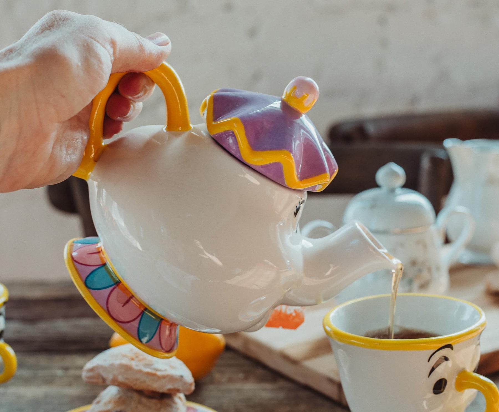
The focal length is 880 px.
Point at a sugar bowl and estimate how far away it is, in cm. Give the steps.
Pixel: (408, 234)
Edge pixels: (376, 173), (445, 291)
Apparent size = √((445 − 376)² + (291 − 173)²) = 137 px
Real size ≈ 14.2 cm
Depth = focal length × real size / apparent size = 880 × 14.2 / 137 = 91.2 cm
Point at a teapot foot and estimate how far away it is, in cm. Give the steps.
Pixel: (118, 300)
Edge pixels: (66, 244), (170, 357)
Apparent size = √((170 − 66)² + (357 − 244)²) = 154 px
Real size ≈ 10.7 cm
Depth = focal length × real size / apparent size = 880 × 10.7 / 154 = 61.1 cm
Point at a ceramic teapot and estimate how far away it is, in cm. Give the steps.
Pixel: (210, 215)
Edge pixels: (68, 260), (335, 173)
Apparent size = √((335 − 68)² + (260 − 173)²) = 281 px
Real size ≈ 18.7 cm
Depth = focal length × real size / apparent size = 880 × 18.7 / 281 = 58.6 cm
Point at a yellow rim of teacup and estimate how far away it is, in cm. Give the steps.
Pixel: (401, 342)
Edge pixels: (325, 330), (484, 327)
Apparent size = √((484 − 325)² + (330 − 327)²) = 159 px
Real size ≈ 11.4 cm
Depth = focal length × real size / apparent size = 880 × 11.4 / 159 = 63.1 cm
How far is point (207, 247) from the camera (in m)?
0.569
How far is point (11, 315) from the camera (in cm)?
97.6
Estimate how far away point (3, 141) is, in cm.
56.4
